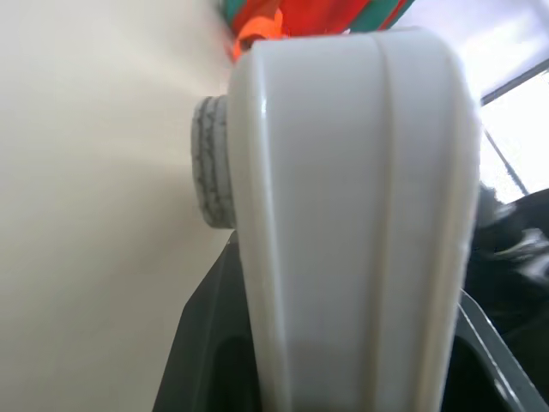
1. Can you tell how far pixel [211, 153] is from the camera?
It's 6.1 centimeters away.
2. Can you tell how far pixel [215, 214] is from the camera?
It's 6.3 centimeters away.
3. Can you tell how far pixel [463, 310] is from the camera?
It's 6.8 centimeters away.
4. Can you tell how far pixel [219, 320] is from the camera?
It's 6.2 centimeters away.
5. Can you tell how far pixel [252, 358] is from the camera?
It's 6.0 centimeters away.
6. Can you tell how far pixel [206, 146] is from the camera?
It's 6.1 centimeters away.
